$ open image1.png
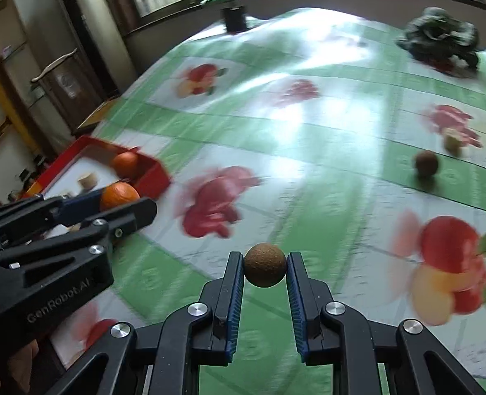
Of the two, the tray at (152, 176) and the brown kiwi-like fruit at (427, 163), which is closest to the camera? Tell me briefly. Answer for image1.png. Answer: The brown kiwi-like fruit is closest.
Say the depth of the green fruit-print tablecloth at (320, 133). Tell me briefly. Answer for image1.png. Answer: About 0.258 m.
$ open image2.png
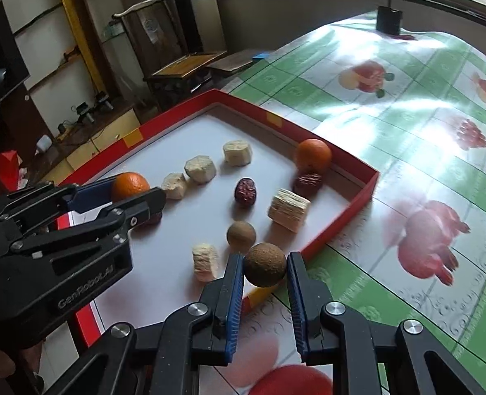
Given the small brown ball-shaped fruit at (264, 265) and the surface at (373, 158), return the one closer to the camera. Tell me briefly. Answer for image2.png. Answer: I'd say the small brown ball-shaped fruit at (264, 265).
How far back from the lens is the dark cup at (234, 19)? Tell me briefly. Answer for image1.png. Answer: About 0.472 m.
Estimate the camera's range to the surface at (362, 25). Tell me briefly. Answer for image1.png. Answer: 0.427 m from the camera.
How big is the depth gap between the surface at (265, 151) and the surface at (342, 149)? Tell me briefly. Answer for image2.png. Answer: Approximately 0.055 m.
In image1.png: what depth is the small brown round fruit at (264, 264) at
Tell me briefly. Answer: That's 0.112 m.
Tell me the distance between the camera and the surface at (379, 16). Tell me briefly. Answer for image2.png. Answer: Its depth is about 0.378 m.
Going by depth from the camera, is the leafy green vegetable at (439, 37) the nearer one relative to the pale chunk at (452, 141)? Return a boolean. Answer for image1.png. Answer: false
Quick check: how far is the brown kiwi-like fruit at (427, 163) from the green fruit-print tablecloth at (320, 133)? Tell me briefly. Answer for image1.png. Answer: About 0.118 m.
